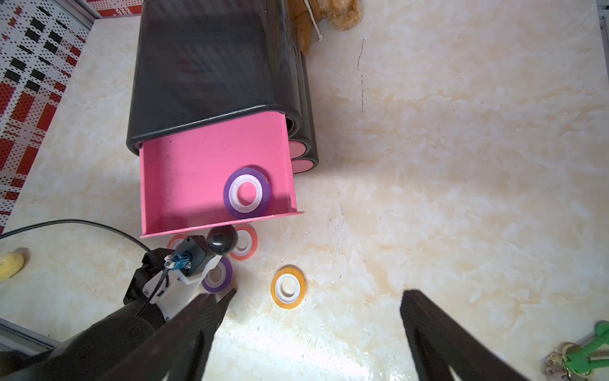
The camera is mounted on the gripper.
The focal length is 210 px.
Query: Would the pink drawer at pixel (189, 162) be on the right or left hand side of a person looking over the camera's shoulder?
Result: Left.
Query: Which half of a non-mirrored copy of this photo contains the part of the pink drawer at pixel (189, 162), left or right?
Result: Left.
